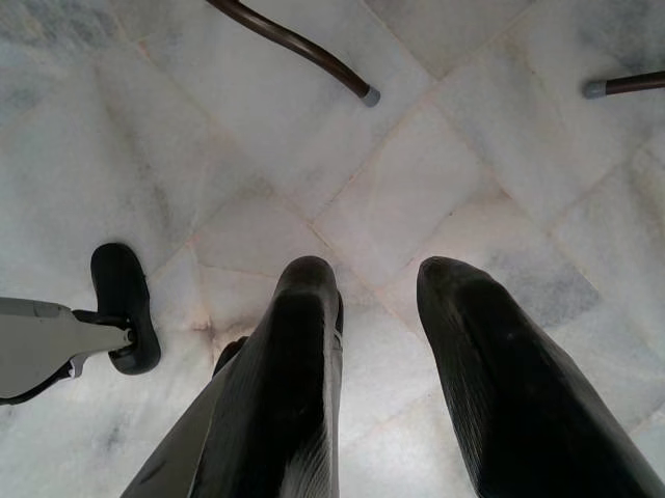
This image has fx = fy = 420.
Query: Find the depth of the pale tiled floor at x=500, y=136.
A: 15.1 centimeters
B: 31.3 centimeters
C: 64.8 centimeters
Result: C
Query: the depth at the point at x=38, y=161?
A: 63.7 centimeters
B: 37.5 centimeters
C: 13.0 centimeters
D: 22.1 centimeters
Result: A
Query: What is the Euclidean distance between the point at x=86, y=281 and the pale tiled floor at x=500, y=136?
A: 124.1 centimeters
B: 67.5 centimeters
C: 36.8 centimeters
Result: B
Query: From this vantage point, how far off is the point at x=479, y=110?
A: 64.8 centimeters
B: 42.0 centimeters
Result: A
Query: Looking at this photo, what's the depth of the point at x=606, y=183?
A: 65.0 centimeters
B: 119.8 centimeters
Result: A
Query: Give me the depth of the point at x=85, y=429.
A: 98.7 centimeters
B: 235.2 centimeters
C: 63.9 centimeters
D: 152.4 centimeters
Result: C
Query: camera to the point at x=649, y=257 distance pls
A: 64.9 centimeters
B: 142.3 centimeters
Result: A
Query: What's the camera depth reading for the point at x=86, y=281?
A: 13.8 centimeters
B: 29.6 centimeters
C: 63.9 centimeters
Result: C
